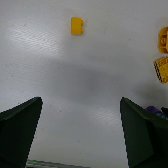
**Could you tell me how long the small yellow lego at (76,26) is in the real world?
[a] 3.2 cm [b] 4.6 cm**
[a]

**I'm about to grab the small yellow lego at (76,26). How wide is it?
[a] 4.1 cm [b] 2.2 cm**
[b]

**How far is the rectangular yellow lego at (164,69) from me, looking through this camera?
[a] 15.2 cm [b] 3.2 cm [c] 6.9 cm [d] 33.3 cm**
[d]

